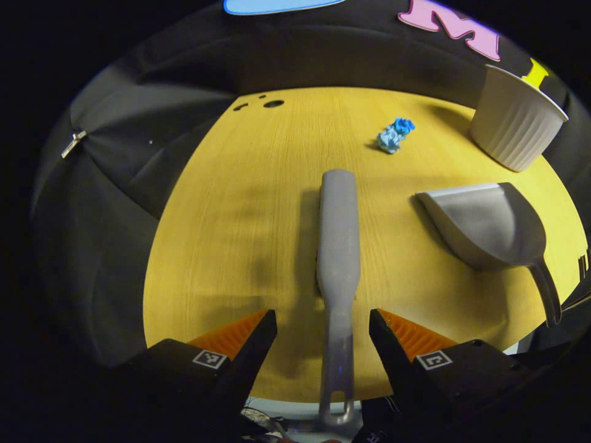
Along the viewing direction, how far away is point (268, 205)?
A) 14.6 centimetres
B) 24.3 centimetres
B) 24.3 centimetres
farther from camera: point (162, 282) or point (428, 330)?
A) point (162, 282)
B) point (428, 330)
A) point (162, 282)
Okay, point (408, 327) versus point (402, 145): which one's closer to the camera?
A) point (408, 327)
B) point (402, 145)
A) point (408, 327)
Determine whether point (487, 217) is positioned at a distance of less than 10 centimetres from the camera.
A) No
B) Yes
A) No
